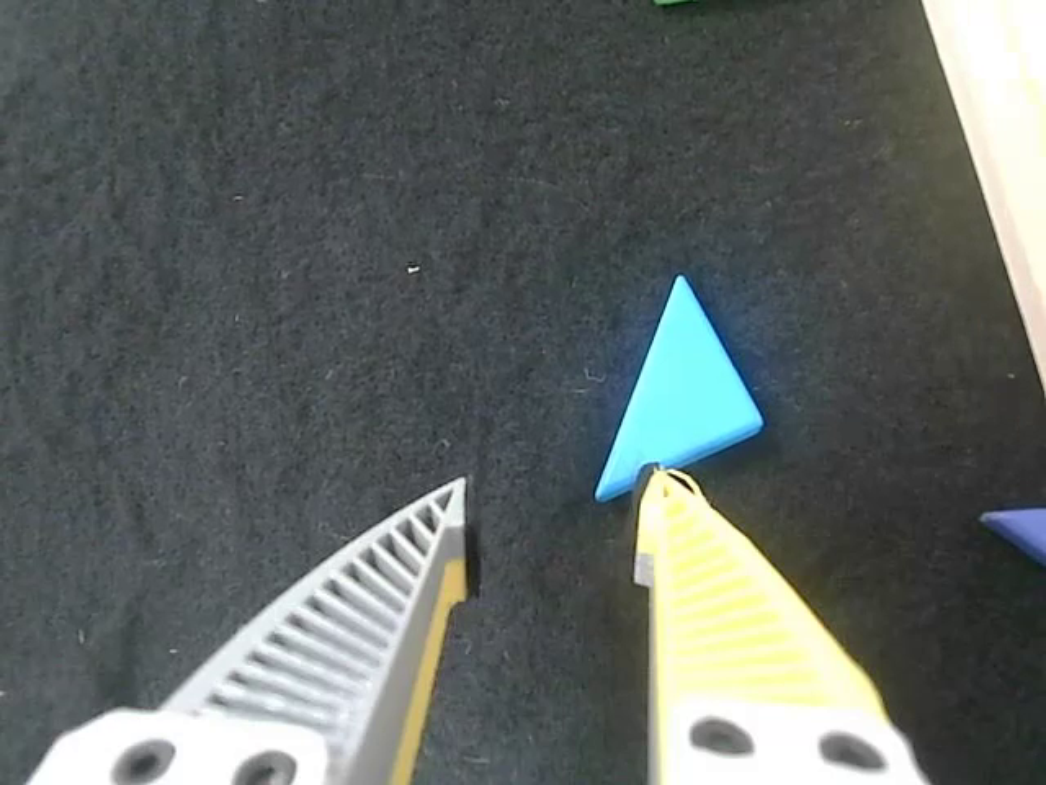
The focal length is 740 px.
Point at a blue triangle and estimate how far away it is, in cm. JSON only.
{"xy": [682, 394], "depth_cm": 14.0}
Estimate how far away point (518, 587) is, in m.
0.146
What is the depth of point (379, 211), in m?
0.174
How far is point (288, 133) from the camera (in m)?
0.187
